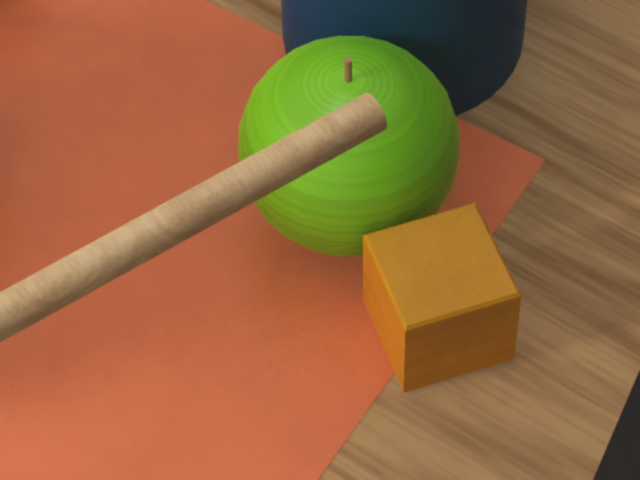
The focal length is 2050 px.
From the viewpoint of this photo, pixel (120,183) is 72.6 cm away.
The segment joining pixel (430,138) and the cube at (440,297) has a length of 5.4 cm.
From where the picture was taken, pixel (417,72) is about 67.3 cm away.
Pixel (248,147) lies at a distance from pixel (19,423) of about 11.7 cm.
